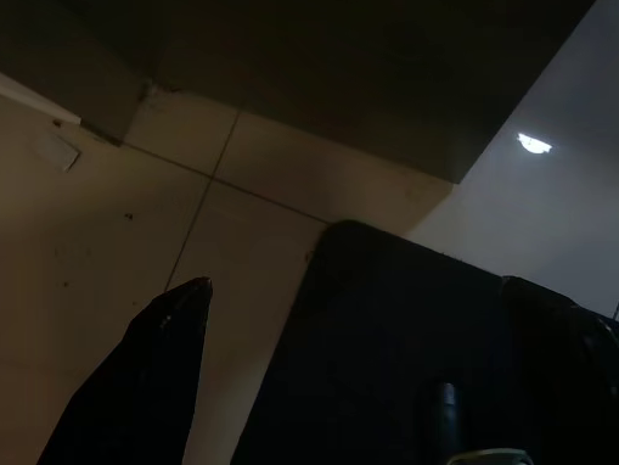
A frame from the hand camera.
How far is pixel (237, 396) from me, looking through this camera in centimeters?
70.7
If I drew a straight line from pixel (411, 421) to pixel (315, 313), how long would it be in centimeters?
20.1
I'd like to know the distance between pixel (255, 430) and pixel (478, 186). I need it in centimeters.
47.2
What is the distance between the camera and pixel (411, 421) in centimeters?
65.7
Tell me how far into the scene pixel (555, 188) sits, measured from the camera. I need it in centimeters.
66.7
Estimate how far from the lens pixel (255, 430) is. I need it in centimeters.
69.6
